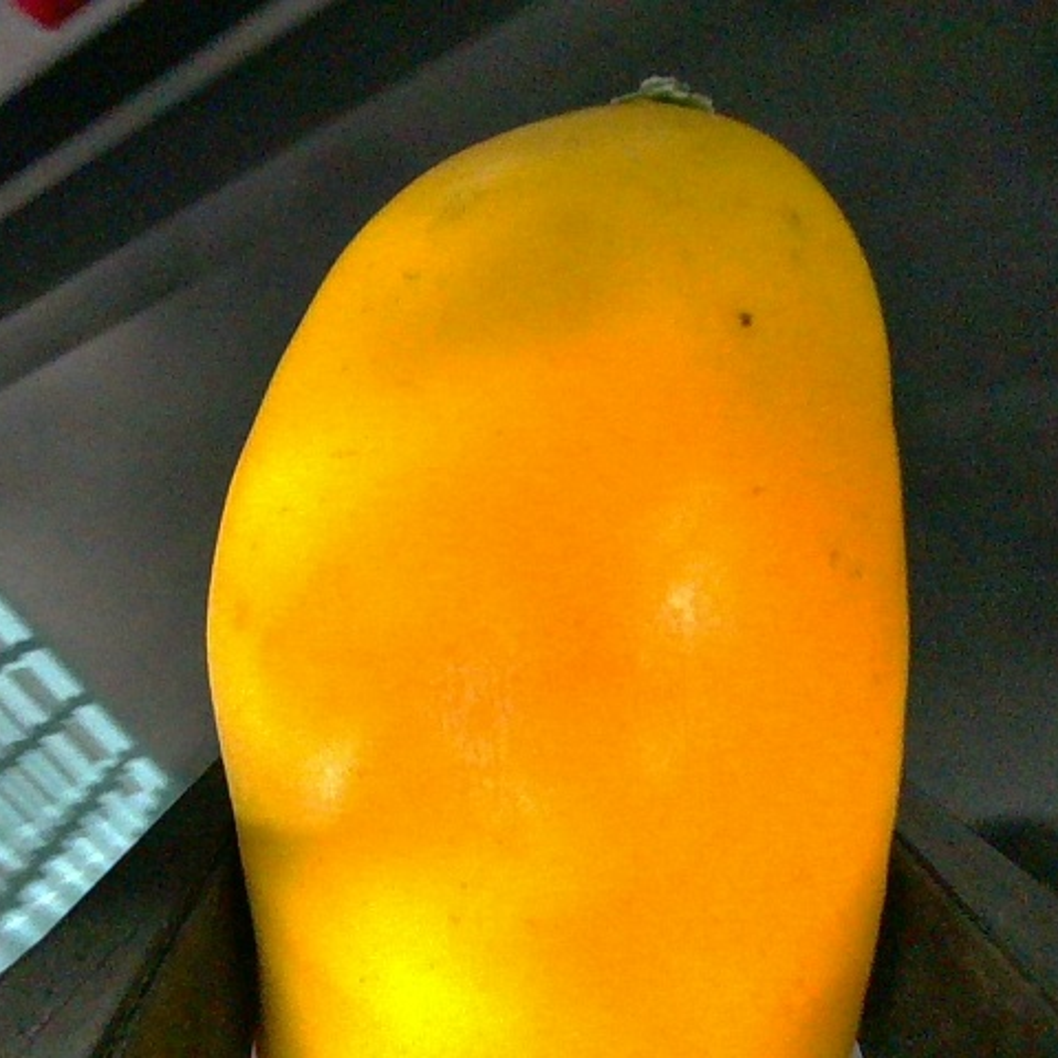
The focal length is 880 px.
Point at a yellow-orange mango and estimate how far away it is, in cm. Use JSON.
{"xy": [569, 620], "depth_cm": 6.2}
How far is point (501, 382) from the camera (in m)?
0.064
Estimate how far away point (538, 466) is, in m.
0.063
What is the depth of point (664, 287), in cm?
6.4
